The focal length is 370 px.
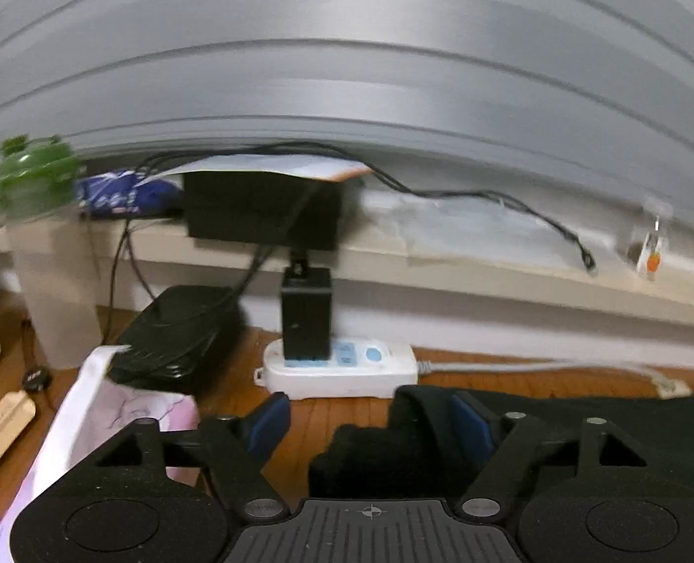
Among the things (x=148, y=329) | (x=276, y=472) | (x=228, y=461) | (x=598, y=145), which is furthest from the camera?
(x=598, y=145)

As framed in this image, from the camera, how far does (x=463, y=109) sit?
322 mm

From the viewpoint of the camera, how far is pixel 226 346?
0.303 m

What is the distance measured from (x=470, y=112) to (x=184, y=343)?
33.0 centimetres

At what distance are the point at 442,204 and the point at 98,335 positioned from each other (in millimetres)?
373

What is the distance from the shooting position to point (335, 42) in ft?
0.999

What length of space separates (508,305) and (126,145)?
0.458 metres

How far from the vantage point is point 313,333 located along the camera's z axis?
0.273m

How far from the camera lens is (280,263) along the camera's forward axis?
285mm

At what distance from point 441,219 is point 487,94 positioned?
0.140m

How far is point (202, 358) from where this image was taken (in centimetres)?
25.0

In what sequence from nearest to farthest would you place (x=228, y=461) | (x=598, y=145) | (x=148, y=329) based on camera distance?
(x=228, y=461) < (x=148, y=329) < (x=598, y=145)

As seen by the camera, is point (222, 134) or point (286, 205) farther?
point (222, 134)

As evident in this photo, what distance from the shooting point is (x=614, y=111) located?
294 millimetres

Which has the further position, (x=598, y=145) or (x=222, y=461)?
(x=598, y=145)

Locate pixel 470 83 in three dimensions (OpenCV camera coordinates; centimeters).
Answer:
(11.8, -19.9, 31.0)

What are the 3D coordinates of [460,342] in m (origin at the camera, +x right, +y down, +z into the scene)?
(0.116, 0.062, 0.359)

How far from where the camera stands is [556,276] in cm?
27.9

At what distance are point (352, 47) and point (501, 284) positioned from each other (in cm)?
26.5

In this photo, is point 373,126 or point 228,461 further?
point 373,126

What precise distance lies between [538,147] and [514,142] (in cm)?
2.8

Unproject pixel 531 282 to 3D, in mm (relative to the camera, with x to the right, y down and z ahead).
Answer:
(157, 0, 283)

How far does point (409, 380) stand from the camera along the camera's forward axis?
28.9 cm
